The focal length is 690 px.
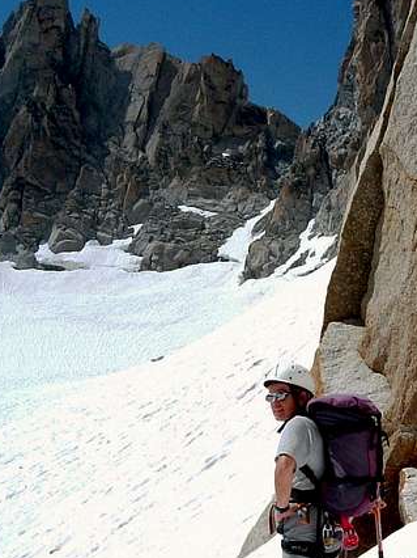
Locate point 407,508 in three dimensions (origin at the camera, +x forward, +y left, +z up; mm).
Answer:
(5514, -1622, -1874)

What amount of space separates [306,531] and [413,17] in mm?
7123

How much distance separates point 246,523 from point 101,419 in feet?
38.0

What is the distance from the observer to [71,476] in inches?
630

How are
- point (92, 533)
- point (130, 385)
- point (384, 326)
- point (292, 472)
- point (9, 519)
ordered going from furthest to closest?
point (130, 385)
point (9, 519)
point (92, 533)
point (384, 326)
point (292, 472)

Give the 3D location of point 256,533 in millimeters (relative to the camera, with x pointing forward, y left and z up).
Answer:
(7495, -531, -2797)

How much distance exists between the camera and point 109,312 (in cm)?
7547

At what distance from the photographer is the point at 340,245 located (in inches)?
352

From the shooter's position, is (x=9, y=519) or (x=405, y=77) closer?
(x=405, y=77)

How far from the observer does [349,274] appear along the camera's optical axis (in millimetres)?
8865

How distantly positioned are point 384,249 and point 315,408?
4.35 m

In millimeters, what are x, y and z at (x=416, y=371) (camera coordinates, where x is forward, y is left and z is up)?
(6302, -1923, -853)

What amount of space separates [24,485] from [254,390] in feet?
19.3

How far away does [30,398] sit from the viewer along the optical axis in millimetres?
30481

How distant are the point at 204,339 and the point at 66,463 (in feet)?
32.8

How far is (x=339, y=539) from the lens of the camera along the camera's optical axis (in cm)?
412

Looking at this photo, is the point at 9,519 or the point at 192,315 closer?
the point at 9,519

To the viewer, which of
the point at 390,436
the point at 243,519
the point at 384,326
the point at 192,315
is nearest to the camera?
the point at 390,436

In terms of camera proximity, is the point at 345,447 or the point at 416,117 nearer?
the point at 345,447

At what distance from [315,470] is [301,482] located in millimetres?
112

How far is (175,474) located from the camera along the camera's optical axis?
13.0 m

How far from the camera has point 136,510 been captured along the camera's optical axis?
12428mm

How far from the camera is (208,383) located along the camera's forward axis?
710 inches
